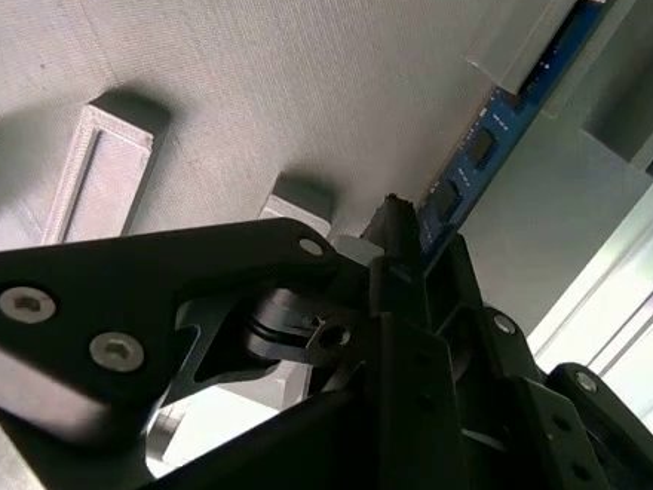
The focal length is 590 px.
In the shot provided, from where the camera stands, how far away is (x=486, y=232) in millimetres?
162

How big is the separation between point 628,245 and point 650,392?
0.196 ft

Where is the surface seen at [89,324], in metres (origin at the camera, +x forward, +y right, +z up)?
(0.078, -0.031, -0.010)

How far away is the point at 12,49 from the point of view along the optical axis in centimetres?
14.8

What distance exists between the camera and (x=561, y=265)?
166mm

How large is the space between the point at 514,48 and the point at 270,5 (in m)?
0.056

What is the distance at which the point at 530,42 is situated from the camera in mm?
120

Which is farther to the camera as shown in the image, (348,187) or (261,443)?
(348,187)

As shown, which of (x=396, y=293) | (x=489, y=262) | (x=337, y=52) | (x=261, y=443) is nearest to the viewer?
(x=261, y=443)

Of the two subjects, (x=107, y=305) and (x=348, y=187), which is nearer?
(x=107, y=305)

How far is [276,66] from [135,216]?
0.056m

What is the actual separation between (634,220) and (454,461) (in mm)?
121

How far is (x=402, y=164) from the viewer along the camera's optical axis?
155 mm

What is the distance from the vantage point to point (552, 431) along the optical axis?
87 mm

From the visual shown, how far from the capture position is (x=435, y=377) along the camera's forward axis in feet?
0.295

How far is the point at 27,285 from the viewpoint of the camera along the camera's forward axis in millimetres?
80

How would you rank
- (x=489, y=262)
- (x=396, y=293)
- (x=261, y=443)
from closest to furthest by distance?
(x=261, y=443) → (x=396, y=293) → (x=489, y=262)

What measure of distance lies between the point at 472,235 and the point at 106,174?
0.097 meters

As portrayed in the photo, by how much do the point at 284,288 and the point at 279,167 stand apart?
0.184 feet

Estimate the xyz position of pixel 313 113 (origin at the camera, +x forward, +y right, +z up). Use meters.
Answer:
(0.150, -0.003, 0.033)

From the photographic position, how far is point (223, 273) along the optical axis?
0.324 ft

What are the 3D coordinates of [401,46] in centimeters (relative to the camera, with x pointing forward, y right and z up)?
(14.2, 1.8, 4.7)
